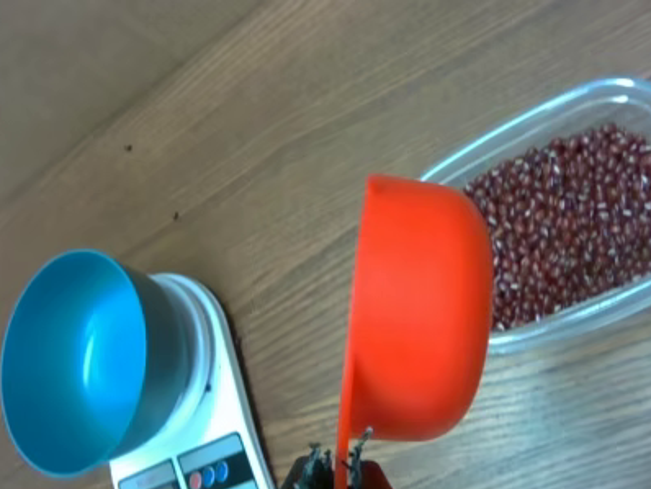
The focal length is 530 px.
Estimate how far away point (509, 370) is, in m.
0.345
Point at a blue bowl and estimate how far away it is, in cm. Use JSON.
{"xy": [95, 367], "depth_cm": 46.3}
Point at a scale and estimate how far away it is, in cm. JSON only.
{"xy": [193, 483], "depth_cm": 42.4}
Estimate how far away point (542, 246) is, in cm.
30.3
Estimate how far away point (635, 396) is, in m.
0.310
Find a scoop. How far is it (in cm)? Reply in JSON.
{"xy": [422, 283], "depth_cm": 9.1}
